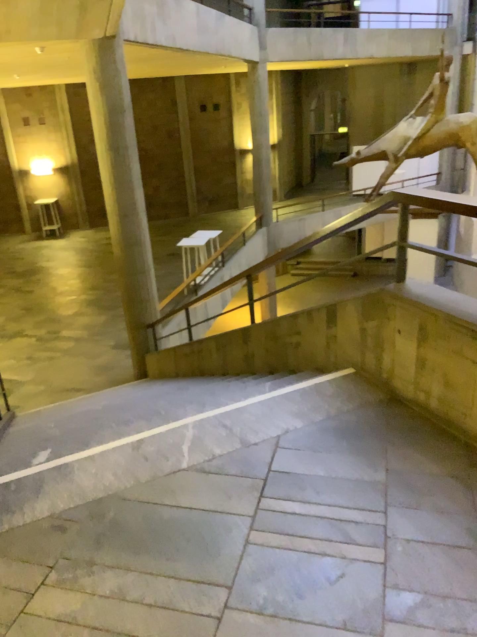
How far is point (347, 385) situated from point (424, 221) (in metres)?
0.89

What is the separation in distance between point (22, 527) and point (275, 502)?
930mm

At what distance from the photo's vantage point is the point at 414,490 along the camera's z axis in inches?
77.6

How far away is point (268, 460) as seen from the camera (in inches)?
86.5

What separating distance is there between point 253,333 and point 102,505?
88.3 inches

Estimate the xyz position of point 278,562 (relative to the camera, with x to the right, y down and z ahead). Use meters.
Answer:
(0.13, 0.80, 1.71)

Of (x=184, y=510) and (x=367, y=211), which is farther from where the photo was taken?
(x=367, y=211)

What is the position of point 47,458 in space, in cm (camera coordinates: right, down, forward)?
(-84, 65, 236)

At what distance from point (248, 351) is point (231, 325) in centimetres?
48

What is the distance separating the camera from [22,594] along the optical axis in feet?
5.46

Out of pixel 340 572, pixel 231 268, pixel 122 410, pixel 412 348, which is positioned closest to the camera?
pixel 340 572

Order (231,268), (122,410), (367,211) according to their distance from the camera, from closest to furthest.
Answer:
(367,211)
(122,410)
(231,268)

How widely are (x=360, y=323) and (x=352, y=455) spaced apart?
0.80 m

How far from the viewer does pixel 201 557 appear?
174 cm

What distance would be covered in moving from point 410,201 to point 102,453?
175 centimetres

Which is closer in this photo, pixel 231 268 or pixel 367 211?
pixel 367 211

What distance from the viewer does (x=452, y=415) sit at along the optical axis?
224 cm

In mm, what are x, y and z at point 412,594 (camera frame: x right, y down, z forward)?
(514, 831, 1562)

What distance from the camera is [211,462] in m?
2.21

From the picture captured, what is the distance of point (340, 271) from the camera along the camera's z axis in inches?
121

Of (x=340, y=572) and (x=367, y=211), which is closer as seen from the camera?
(x=340, y=572)

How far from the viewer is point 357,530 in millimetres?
1811

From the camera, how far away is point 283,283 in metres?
3.68
